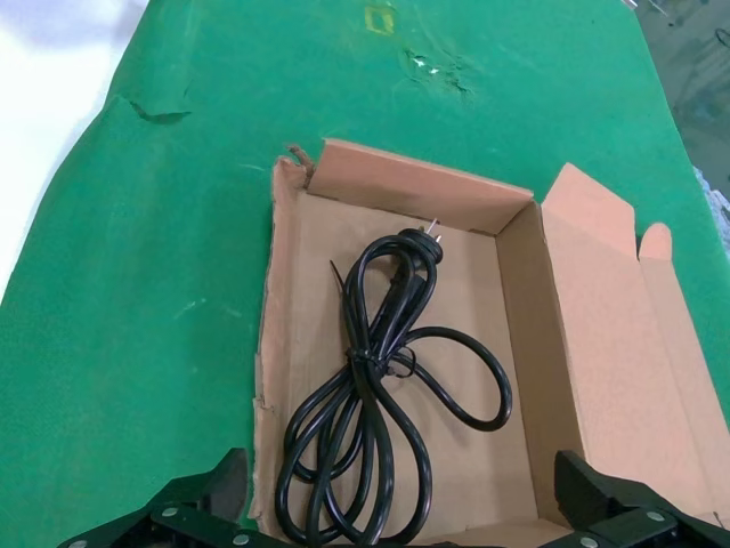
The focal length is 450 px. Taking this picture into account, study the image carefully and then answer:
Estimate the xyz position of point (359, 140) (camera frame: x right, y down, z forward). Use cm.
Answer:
(-0.6, -11.6, 38.2)

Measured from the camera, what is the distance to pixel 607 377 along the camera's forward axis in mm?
332

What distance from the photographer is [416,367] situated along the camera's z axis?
0.304 meters

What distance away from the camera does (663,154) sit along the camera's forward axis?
1.817 feet

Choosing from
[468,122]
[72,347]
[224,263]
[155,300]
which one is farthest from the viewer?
[468,122]

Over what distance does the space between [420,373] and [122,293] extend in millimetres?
194

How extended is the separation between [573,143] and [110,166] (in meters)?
0.454

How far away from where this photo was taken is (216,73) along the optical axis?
353mm

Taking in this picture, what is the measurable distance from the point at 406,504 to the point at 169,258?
0.707 feet

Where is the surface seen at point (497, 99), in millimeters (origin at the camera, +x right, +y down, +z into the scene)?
(139, -189, 474)

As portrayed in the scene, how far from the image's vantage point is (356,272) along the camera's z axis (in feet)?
1.008

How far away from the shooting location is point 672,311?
0.441 m

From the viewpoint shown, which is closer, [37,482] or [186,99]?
[37,482]

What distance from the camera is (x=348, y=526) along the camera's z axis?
23.8 centimetres

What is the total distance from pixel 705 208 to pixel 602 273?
26.3cm

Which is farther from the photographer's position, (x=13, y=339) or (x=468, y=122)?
(x=468, y=122)

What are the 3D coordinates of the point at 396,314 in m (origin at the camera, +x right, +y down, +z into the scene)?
(0.018, 0.024, 0.286)

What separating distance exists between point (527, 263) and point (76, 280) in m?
0.313

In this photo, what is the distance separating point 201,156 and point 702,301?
503mm

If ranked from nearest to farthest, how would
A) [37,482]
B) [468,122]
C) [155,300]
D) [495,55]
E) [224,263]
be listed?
[37,482] → [155,300] → [224,263] → [468,122] → [495,55]

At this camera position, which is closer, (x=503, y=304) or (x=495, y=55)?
(x=503, y=304)

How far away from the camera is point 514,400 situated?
337mm

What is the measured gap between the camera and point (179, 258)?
28.6 centimetres
